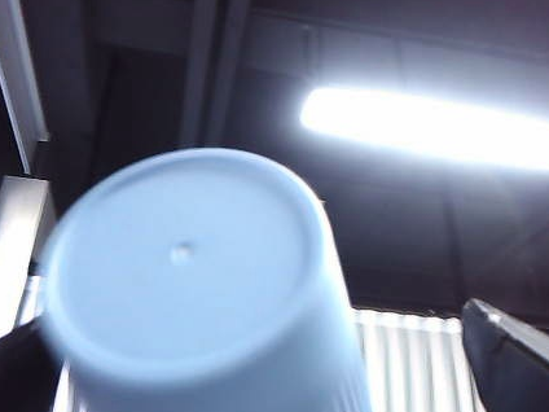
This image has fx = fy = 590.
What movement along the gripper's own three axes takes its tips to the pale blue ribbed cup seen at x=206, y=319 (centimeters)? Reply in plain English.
Relative to the jaws and in their own frame, the pale blue ribbed cup seen at x=206, y=319 is 0.9 cm left, 2.2 cm up and 3.4 cm back.
